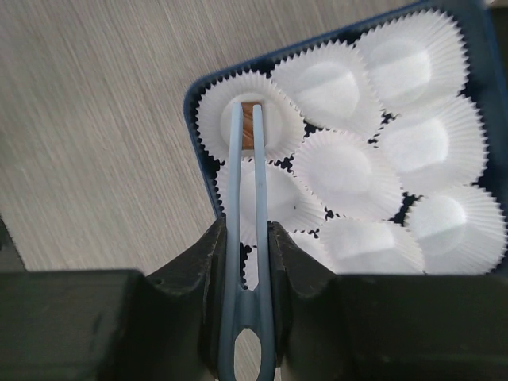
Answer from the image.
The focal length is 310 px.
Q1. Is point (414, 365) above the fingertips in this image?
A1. No

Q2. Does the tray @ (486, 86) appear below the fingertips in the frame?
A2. No

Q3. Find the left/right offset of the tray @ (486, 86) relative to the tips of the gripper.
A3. Right 14.5 centimetres

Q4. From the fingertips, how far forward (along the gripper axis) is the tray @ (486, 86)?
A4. 8.9 centimetres

